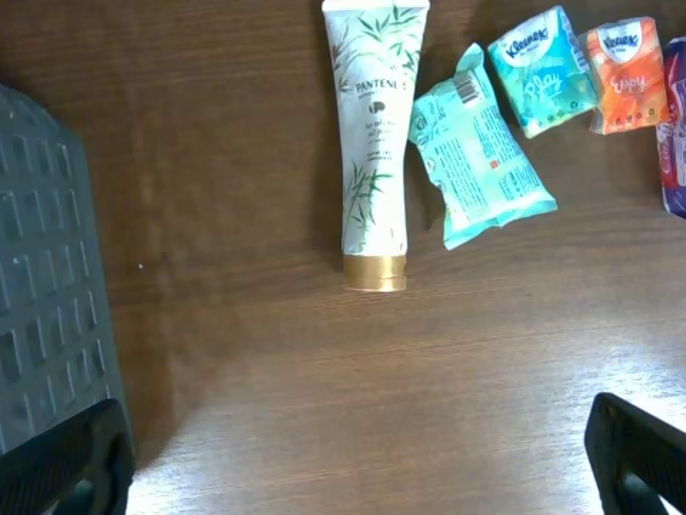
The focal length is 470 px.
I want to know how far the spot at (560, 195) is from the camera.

About 36.3 cm.

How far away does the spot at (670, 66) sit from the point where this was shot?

I'd say 31.7 cm.

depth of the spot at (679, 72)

Roughly 31.0 cm.

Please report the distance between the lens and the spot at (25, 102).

Around 30.7 cm.

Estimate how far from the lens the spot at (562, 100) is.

That's 31.7 cm.

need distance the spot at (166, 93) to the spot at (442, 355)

Just about 30.4 cm.

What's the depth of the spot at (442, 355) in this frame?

Depth: 38.7 cm.

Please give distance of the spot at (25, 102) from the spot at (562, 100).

It comes to 36.0 cm.

